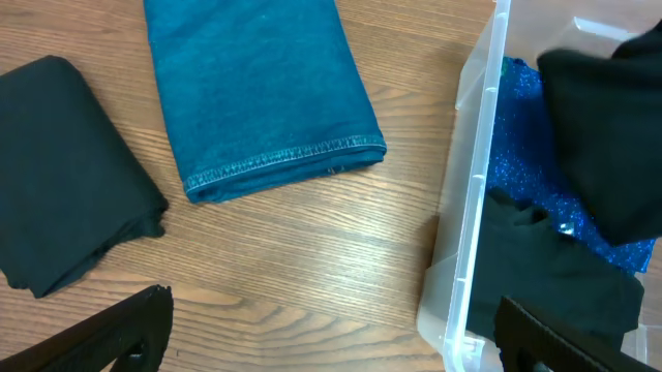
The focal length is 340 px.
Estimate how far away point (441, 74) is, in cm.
43.8
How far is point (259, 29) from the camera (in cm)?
37.0
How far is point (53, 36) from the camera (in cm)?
42.0
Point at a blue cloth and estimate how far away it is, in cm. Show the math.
Position in the image: (270, 118)
Endpoints: (162, 105), (352, 60)
Span in pixels = √((352 - 162)² + (105 - 60)²) = 195 px
Physical span ≈ 21.1 cm
Distance = focal length · physical span / span in pixels = 340 · 21.1 / 195 = 36.8 cm
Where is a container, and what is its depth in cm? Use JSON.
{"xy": [532, 26], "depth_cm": 35.6}
